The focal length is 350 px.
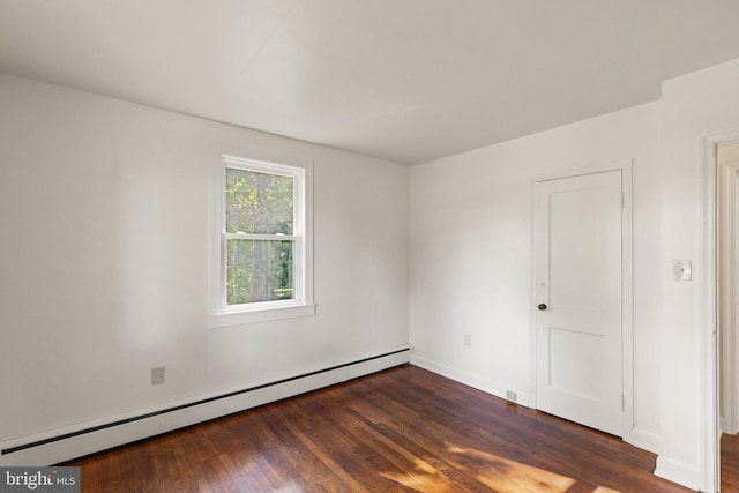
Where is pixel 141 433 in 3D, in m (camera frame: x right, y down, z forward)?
(-1.70, 1.40, 2.61)

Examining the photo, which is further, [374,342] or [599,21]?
[374,342]

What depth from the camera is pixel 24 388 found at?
7.37ft

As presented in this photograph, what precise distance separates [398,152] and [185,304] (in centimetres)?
264

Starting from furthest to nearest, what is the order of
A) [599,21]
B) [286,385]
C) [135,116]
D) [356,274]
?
[356,274] > [286,385] > [135,116] > [599,21]

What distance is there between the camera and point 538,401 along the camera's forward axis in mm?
3180

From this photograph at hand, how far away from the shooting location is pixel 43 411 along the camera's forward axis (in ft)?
7.52

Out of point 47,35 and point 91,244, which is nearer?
point 47,35

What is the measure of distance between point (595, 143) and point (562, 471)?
245cm

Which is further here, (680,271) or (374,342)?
(374,342)

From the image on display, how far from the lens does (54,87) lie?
7.70ft

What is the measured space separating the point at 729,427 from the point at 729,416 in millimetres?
91

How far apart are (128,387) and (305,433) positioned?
53.5 inches

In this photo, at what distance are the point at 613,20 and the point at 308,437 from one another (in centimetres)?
321

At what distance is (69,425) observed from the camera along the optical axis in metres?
2.36

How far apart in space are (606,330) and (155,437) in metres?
3.61

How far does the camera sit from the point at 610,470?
229cm

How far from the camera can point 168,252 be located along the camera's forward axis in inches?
109

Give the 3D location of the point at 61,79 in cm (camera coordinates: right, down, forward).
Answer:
(-200, -109, 227)

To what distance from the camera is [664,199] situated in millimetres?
2289

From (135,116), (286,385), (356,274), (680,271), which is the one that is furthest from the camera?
(356,274)

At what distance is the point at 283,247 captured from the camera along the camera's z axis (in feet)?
11.5

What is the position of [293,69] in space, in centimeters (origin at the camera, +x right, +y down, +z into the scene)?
(-46, -108, 214)
